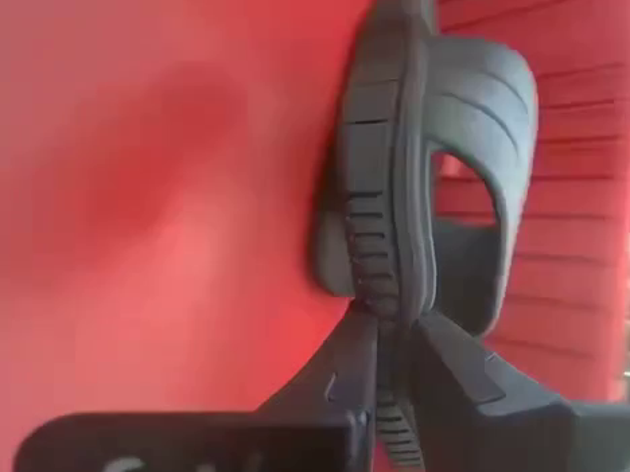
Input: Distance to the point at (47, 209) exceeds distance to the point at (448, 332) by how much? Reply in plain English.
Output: From the viewpoint, the point at (47, 209) is farther than the point at (448, 332) by approximately 11 centimeters.
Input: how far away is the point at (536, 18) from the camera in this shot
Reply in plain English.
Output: The camera is separated from the point at (536, 18) by 31 centimeters.
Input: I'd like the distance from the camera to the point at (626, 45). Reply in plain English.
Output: The camera sees the point at (626, 45) at a depth of 28 centimeters.
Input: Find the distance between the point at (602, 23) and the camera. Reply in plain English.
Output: The depth at the point at (602, 23) is 29 centimeters.
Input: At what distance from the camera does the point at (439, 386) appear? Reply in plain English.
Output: The range from the camera to the point at (439, 386) is 7 centimeters.
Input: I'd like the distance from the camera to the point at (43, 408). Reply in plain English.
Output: The point at (43, 408) is at a depth of 19 centimeters.
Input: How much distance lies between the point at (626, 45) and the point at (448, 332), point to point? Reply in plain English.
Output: Measured in 3D, the distance from the point at (626, 45) to the point at (448, 332) is 31 centimeters.
